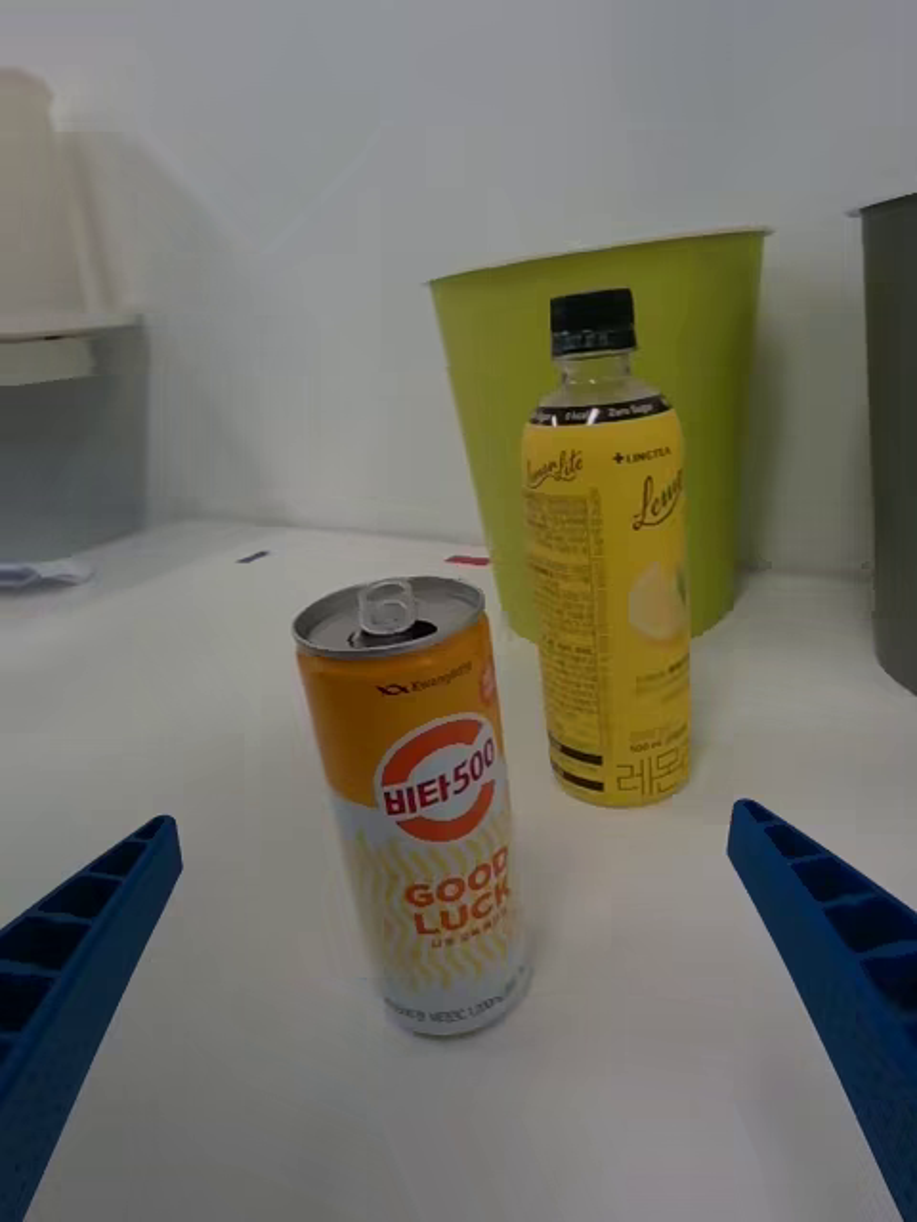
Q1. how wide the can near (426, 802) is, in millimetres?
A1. I'd say 49 mm.

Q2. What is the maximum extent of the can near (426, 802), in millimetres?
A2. Estimated 139 mm.

